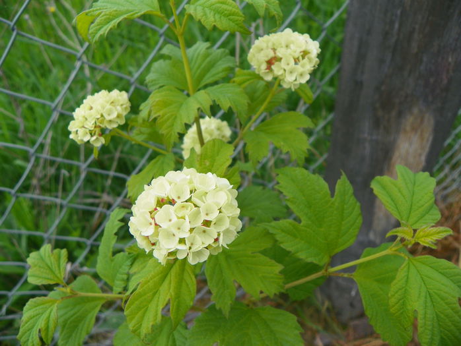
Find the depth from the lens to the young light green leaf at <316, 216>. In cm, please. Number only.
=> 39.2
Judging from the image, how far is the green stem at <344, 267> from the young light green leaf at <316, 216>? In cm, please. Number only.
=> 3.5
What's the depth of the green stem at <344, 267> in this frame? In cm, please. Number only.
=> 38.6
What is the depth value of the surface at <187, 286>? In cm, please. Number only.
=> 34.3
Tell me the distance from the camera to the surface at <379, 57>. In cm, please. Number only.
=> 45.6
